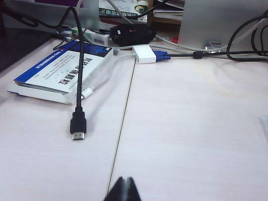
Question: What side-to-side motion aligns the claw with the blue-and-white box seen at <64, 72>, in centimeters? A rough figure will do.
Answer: 13 cm left.

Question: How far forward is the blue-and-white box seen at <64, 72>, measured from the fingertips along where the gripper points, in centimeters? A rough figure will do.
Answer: 28 cm.

